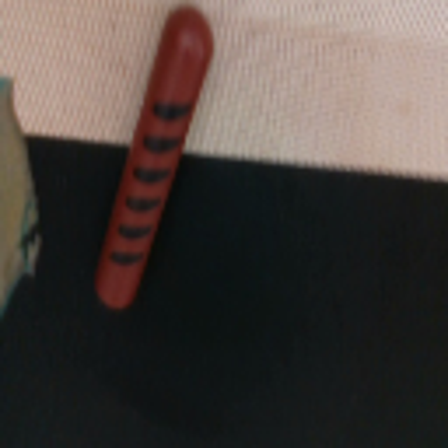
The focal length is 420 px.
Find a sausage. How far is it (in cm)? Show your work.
Pixel: (155, 159)
Opposite edges: (130, 151), (177, 165)
Size in pixels = √((177 − 130)² + (165 − 151)²) = 49 px
Real size ≈ 1.9 cm
Depth = focal length × real size ÷ size in pixels = 420 × 1.9 ÷ 49 = 16.3 cm
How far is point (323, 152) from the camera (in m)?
0.19
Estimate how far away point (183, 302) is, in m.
0.22
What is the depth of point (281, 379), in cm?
24.2
